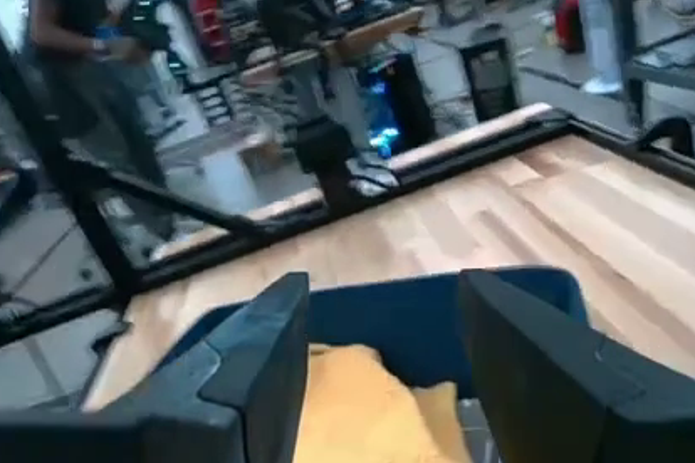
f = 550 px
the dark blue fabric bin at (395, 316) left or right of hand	Right.
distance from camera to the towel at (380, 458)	30.0 cm.
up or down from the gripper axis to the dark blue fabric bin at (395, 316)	Down.
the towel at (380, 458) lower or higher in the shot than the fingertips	Lower.
